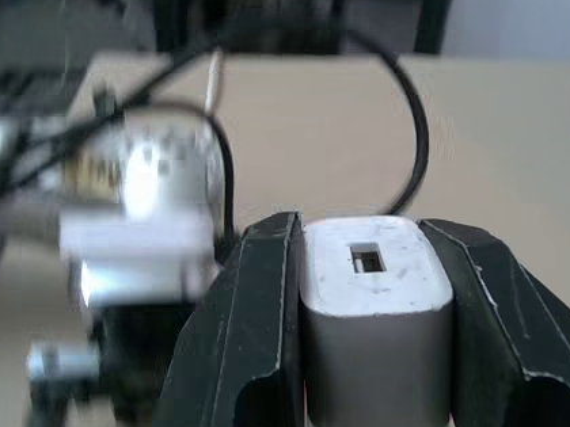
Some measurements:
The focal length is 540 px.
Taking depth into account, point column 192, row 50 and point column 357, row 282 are 16 centimeters apart.
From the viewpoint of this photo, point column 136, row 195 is 26 centimeters away.
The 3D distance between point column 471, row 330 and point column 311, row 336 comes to 2 centimeters.
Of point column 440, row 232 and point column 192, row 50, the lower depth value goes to point column 440, row 232.
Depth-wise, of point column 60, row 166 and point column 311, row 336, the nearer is point column 311, row 336.
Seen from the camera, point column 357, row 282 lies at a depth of 8 centimeters.
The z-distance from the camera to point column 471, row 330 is 7 centimeters.
